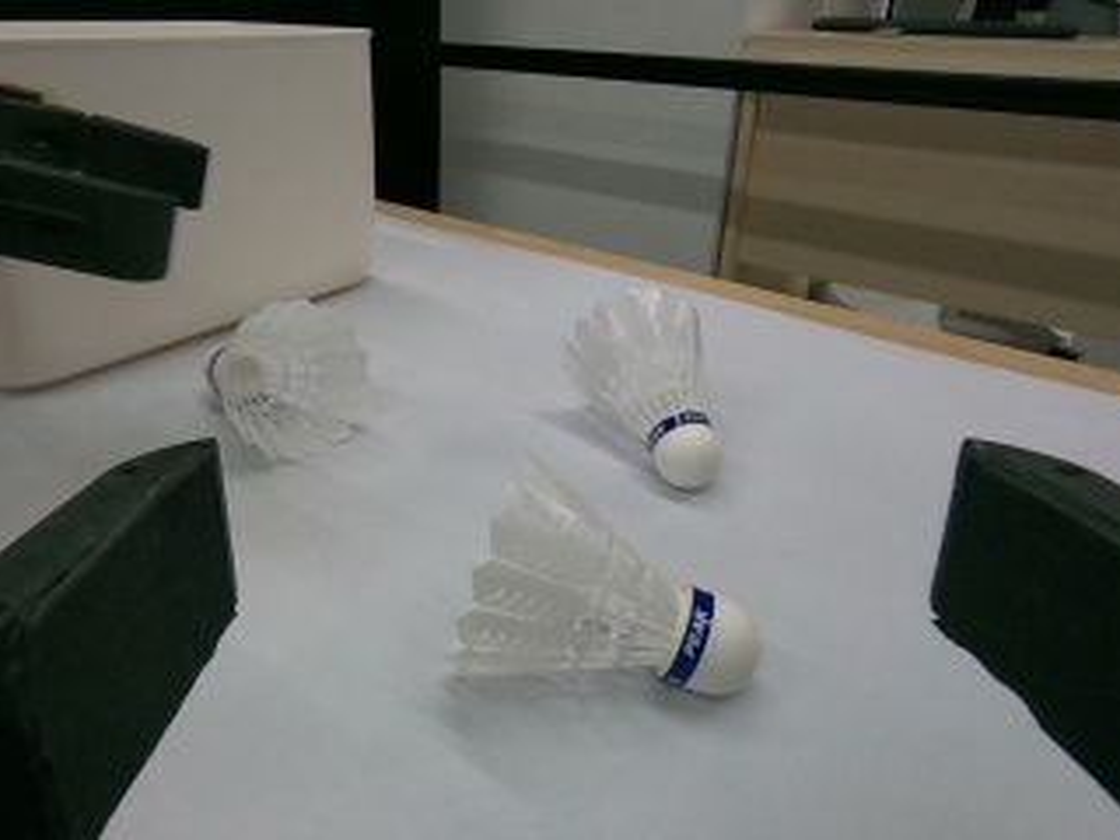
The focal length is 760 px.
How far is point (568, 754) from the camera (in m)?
0.186
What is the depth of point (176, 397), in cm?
35.3
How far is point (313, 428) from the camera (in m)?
0.327
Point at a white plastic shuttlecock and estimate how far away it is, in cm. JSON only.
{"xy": [635, 344], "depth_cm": 30.5}
